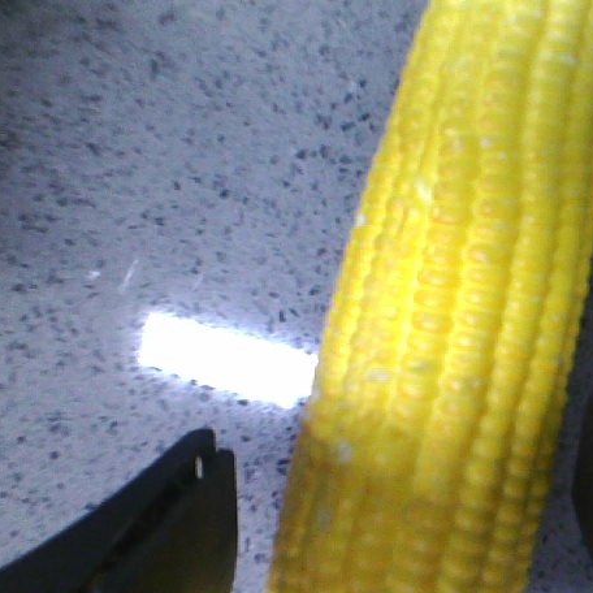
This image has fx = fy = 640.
**Question:** Could you tell me the side and height adjustment to line the gripper up with the corn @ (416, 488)? Answer in a sentence.
**Answer:** You'd go 0.2 centimeters to the right and 0.2 centimeters down.

